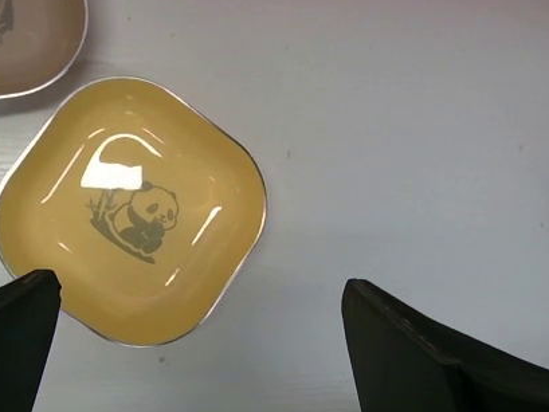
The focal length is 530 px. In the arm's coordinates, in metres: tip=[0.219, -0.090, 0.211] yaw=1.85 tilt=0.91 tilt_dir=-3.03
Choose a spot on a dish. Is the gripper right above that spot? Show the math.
Dish: pixel (130, 197)
Where the gripper would land: (145, 255)
Gap right in the picture: about -0.010 m
Gap up in the picture: about 0.037 m
Picture right, in the arm's axes = (cos(yaw), sin(yaw)) = (cos(1.85), sin(1.85)) = (-0.276, 0.961)
Picture up, in the arm's axes = (-sin(yaw), cos(yaw)) = (-0.961, -0.276)
Move = gap right * picture right + gap up * picture up = -0.010 * (-0.276, 0.961) + 0.037 * (-0.961, -0.276) = (-0.033, -0.020) m
Target = tip + move = (0.219, -0.090) + (-0.033, -0.020) = (0.186, -0.110) m
Distance to move = sqrt((-0.033)^2 + (-0.020)^2) = 0.039 m
Lined up (within 0.02 m)? 0.039 >= 0.02, so no
